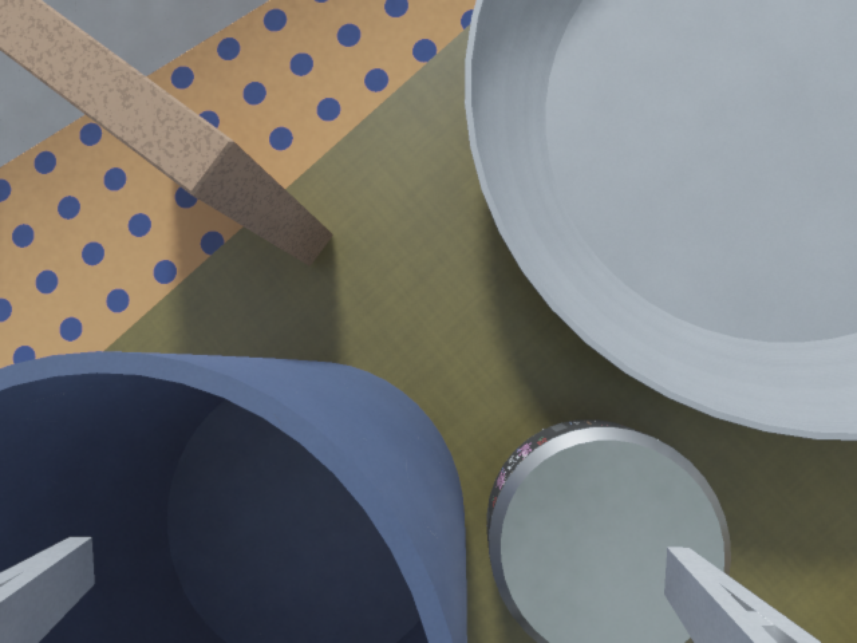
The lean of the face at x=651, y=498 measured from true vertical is 90 degrees.
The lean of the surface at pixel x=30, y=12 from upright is 90 degrees.
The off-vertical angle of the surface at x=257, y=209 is 0 degrees.
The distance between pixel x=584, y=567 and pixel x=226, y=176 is 0.172 m.
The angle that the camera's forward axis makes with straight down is 6 degrees.
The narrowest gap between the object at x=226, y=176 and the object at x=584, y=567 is 0.119 m.
